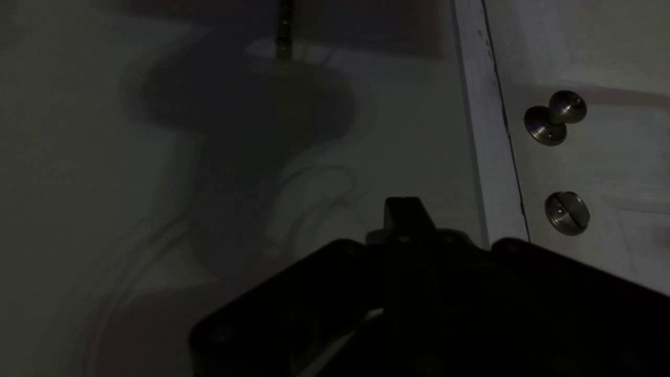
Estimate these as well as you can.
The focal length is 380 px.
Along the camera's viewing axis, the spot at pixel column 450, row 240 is 5 inches out.
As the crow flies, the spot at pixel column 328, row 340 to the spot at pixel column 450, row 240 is 2 inches.
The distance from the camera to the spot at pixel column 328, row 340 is 5 inches.
